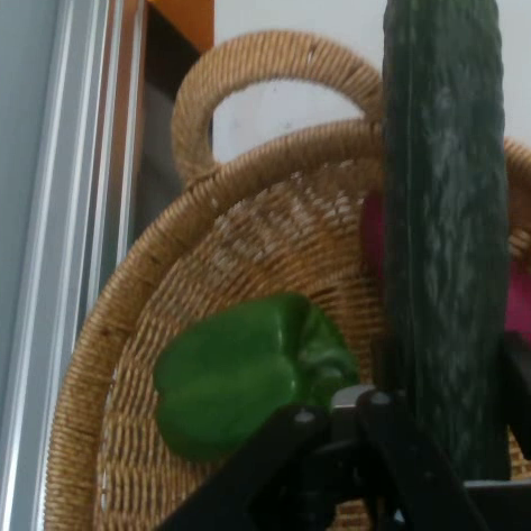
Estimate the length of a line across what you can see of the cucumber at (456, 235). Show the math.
Real size ≈ 3.1 cm
Edges: (385, 236), (507, 235)
Apparent size = sqrt((507 - 385)^2 + (236 - 235)^2) = 122 px
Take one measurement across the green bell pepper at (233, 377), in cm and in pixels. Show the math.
Real size ≈ 8.8 cm
Edges: (156, 420), (334, 324)
Apparent size = sqrt((334 - 156)^2 + (420 - 324)^2) = 202 px
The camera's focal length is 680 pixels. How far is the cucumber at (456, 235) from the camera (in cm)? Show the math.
Distance from the camera = focal length * real size / apparent size = 680 * 3.1 / 122 = 17.3 cm
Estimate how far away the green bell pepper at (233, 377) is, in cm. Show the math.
Distance from the camera = focal length * real size / apparent size = 680 * 8.8 / 202 = 29.6 cm
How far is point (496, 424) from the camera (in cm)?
16.3
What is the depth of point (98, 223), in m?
0.56
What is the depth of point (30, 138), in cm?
58.5
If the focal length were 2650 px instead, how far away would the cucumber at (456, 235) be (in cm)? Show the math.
Distance from the camera = focal length * real size / apparent size = 2650 * 3.1 / 122 = 67.3 cm
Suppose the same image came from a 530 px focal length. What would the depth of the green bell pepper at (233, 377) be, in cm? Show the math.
Distance from the camera = focal length * real size / apparent size = 530 * 8.8 / 202 = 23.1 cm
